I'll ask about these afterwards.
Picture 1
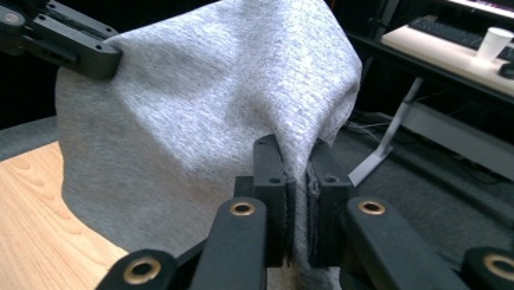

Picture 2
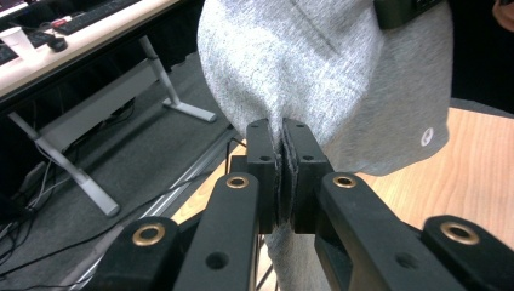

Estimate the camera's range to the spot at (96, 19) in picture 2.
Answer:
112.6 centimeters
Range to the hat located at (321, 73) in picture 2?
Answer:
13.8 centimeters
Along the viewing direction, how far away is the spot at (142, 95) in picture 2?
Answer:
214.5 centimeters
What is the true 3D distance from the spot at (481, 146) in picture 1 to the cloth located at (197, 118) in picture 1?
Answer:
160.6 centimeters
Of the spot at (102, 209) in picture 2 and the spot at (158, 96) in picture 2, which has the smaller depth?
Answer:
the spot at (102, 209) in picture 2
